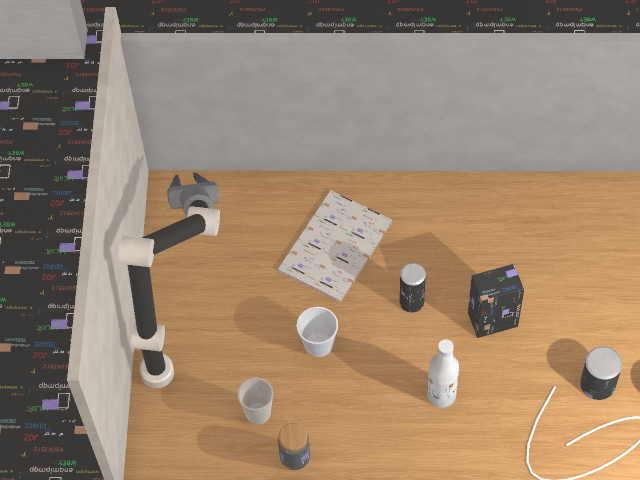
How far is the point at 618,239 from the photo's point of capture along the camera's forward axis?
3692 mm

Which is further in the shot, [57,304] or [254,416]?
[57,304]

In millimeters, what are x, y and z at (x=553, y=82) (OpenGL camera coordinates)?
(482, 325, -3481)

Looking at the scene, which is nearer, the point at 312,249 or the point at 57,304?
the point at 312,249

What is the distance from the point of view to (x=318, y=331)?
3.594 m

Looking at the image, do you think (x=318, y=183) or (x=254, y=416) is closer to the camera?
(x=254, y=416)

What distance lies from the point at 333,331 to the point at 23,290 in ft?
4.268

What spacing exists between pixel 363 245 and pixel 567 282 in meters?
0.450

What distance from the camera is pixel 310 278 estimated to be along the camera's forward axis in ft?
11.989

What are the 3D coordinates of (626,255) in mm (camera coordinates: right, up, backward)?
(668, -34, -3672)

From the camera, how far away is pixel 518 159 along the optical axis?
3742 mm

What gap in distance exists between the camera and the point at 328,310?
11.558ft

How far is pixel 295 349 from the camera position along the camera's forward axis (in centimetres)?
358.2

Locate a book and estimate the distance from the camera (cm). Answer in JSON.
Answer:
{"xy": [335, 246], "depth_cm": 369.2}

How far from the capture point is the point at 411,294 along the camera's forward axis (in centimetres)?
354.0

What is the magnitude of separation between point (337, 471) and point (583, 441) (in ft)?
1.671

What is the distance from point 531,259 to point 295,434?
2.259 feet

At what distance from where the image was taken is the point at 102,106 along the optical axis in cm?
320.4
